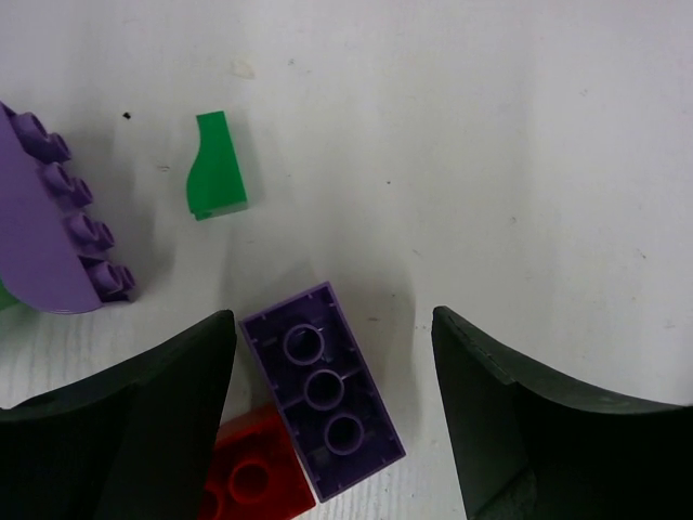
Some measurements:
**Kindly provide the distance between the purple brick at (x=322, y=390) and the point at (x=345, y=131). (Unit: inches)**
Best guess: 3.8 inches.

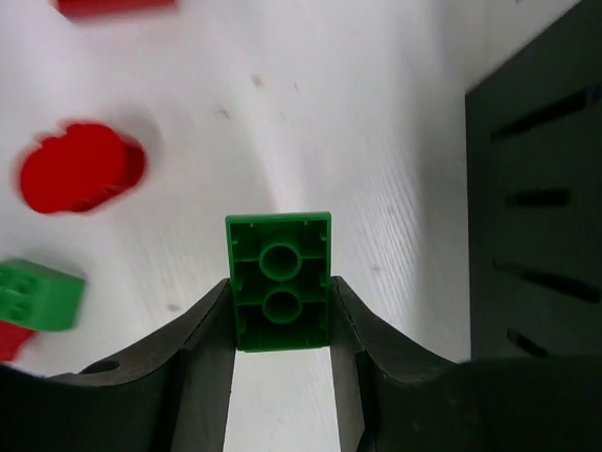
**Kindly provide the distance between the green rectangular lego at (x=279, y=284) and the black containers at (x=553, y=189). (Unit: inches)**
Best guess: 4.1 inches.

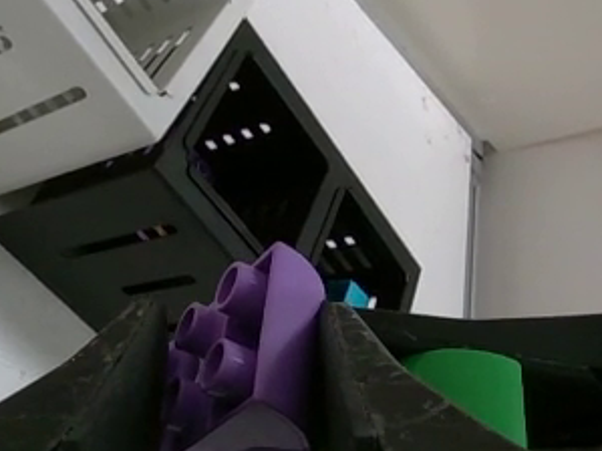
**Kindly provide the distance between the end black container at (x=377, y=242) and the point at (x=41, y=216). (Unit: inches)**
Best guess: 7.3 inches.

